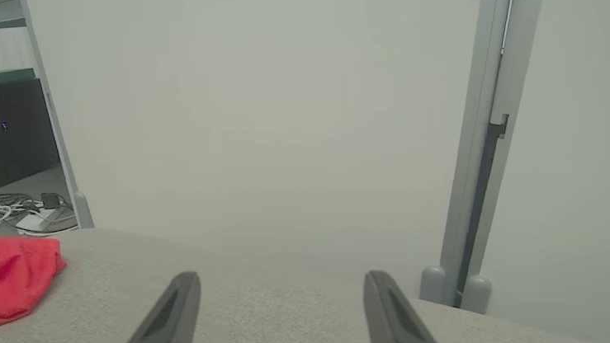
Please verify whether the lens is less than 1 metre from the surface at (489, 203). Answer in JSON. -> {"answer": true}
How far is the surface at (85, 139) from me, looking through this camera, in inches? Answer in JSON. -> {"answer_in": 40.6}
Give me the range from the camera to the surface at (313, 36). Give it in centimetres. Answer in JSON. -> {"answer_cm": 70.2}
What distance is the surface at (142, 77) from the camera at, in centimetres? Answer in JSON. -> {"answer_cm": 88.6}
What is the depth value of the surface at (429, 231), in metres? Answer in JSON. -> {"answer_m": 0.702}
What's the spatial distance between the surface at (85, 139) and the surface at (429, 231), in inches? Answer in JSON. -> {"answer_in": 33.9}
